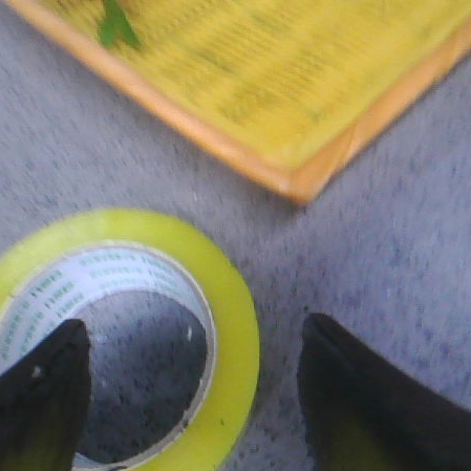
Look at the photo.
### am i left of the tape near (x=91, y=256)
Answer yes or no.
No

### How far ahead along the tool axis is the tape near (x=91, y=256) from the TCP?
92 millimetres

